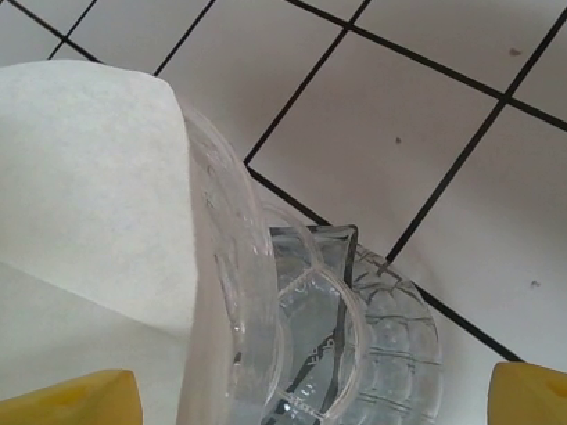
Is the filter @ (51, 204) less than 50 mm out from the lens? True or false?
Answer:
False.
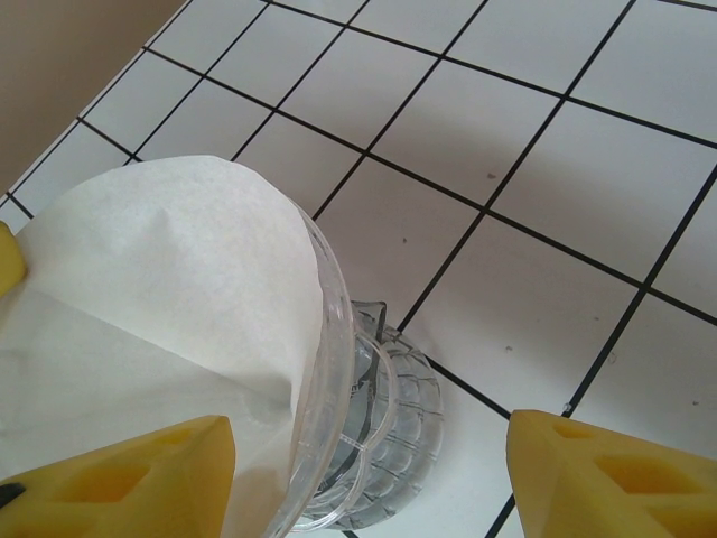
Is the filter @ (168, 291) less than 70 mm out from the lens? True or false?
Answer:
False.
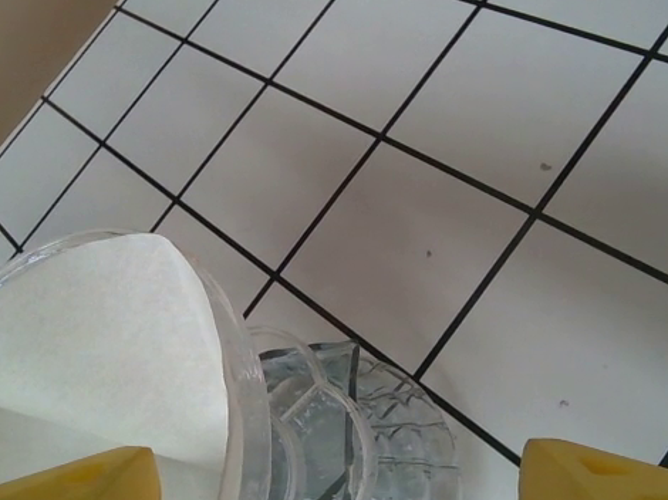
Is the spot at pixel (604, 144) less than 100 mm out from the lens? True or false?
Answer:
False.
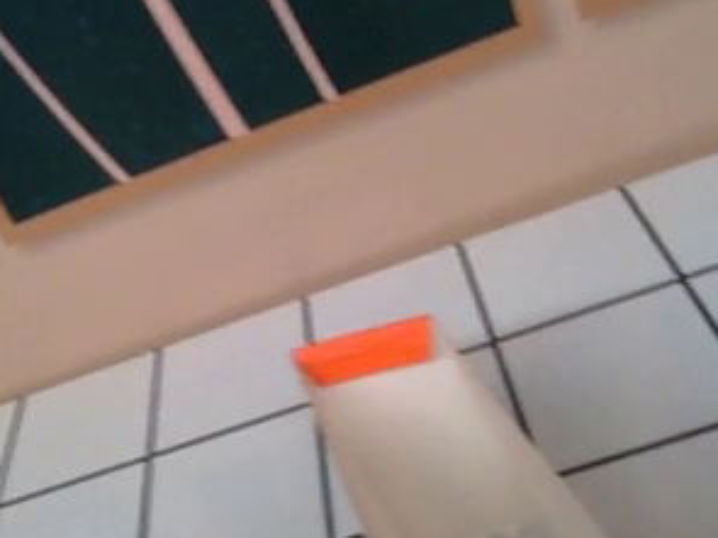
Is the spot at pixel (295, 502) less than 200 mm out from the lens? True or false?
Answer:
False.
